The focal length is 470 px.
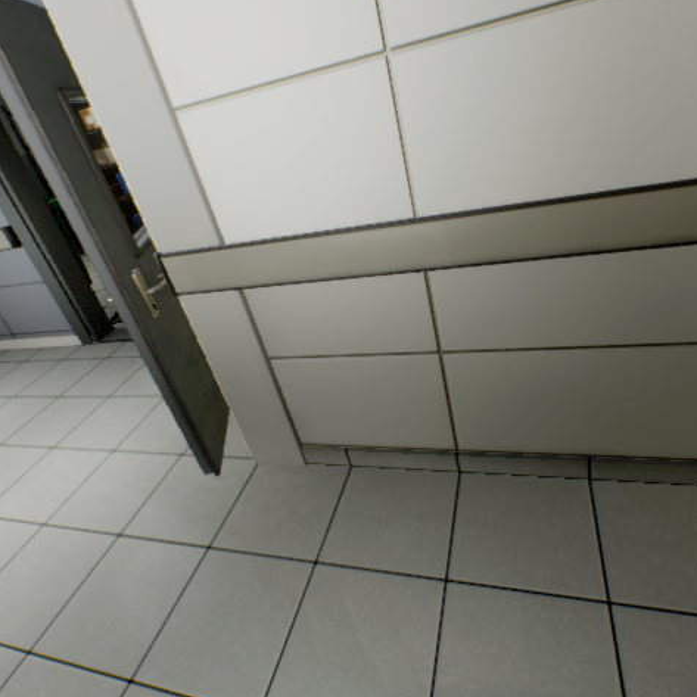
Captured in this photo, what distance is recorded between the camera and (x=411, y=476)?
2.10 m

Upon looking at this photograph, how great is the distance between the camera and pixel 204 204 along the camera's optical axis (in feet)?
5.44

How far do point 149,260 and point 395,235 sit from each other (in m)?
1.27

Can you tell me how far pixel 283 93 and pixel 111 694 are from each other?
2027mm

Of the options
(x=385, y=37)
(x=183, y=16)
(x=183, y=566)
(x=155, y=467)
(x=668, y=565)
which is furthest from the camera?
(x=155, y=467)

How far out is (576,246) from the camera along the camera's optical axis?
135 centimetres

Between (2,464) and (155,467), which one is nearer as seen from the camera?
(155,467)

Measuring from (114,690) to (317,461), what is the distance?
109 cm

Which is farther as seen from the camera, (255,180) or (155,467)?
(155,467)

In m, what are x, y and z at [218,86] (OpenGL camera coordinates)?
(-0.41, 0.83, -1.44)

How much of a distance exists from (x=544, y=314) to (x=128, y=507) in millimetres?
2111

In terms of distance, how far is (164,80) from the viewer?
4.84 ft

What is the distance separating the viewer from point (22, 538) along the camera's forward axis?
7.80ft

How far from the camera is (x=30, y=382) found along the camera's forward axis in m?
3.91

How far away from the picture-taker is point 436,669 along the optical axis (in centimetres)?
146

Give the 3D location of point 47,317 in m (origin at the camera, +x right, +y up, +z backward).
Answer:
(-2.72, 0.29, -4.29)

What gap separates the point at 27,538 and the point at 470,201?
101 inches

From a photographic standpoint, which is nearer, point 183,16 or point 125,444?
point 183,16

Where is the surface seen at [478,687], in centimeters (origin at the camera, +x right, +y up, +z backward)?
(37, -96, -140)

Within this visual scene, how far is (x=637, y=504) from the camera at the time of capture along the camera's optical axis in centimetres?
174

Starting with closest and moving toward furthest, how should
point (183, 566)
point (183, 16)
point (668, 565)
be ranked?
point (183, 16)
point (668, 565)
point (183, 566)

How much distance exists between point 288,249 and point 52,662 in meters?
1.73

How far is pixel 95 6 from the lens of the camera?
138 centimetres
